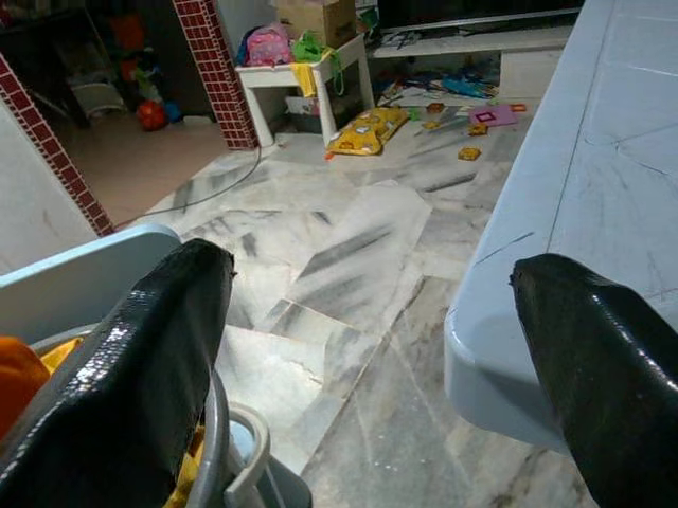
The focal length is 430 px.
> The white table seen at x=593, y=211 and the spot at pixel x=216, y=255: which of them is farther from the lens?
The white table seen at x=593, y=211
> From the camera, how far is the spot at pixel x=431, y=401? [mm]
Approximately 886 millimetres
> How far does the spot at pixel x=629, y=22 lie from the point of view of this shot? [mm]
Approximately 419 millimetres
> Report the depth value at the spot at pixel x=446, y=472. [mm]
Approximately 784 millimetres
> Between the spot at pixel x=446, y=472 and the spot at pixel x=431, y=401, how far is it? [mm]
Approximately 140 millimetres
> Along the viewing direction, how far away is the spot at pixel x=93, y=246? [mm]
Approximately 467 millimetres
> Need the closer of the spot at pixel x=568, y=85 and the spot at pixel x=418, y=488 to the camera.
The spot at pixel x=568, y=85
> Find the distance between the white table seen at x=593, y=211 and the spot at pixel x=93, y=246. [mm]
Approximately 474 millimetres
